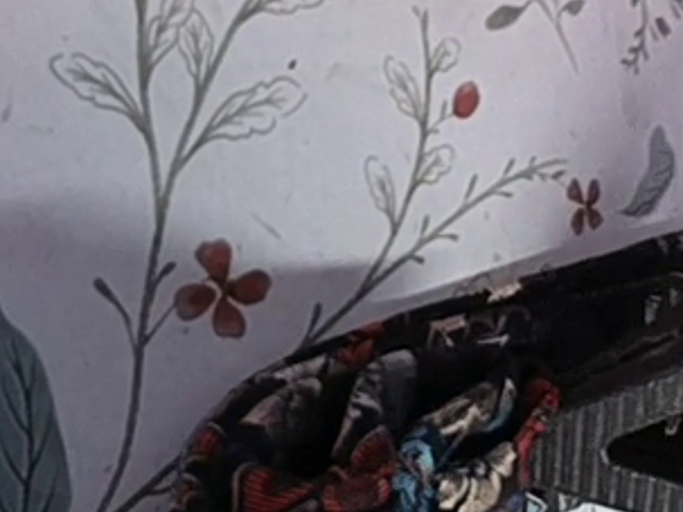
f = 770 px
What distance separates the surface at [373, 120] from the camera in mm? Just the number. 124
need distance the surface at [460, 122] to the surface at [643, 307]
(Unit: mm) Just the number. 57
How far is the surface at [170, 136] from me, looking through this camera in mm? Just the number. 104
Along the viewing direction, how far away is the surface at [460, 122] in mm? Just the number. 135
I'm checking: the surface at [138, 262] further than 190 mm from the camera? no
Quick one: depth of the surface at [41, 305] in mm? Just the number. 95
Which lies at the greater depth: the surface at [23, 62] or the surface at [643, 307]? surface at [643, 307]
